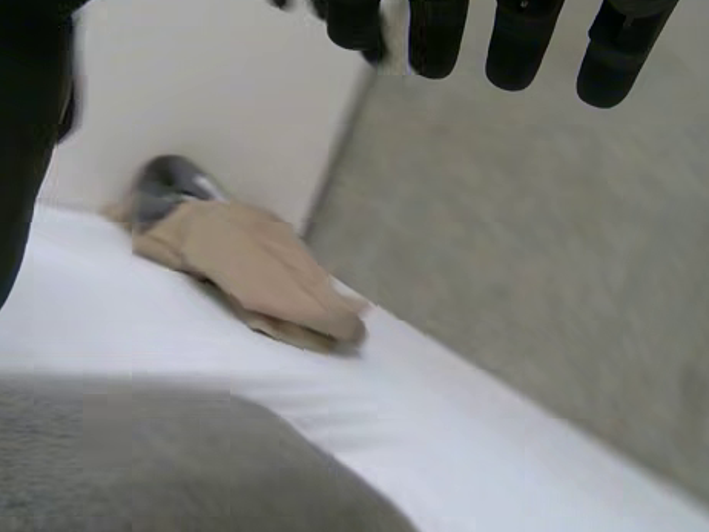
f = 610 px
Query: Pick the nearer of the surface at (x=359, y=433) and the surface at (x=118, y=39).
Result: The surface at (x=359, y=433) is closest.
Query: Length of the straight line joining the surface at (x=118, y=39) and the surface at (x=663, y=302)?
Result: It's about 65.8 centimeters.
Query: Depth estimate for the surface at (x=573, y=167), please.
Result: I'd estimate 73.5 centimeters.
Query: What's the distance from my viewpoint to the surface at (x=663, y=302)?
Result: It's roughly 65.4 centimeters from the lens.
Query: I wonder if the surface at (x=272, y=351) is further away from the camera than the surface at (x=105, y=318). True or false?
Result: True
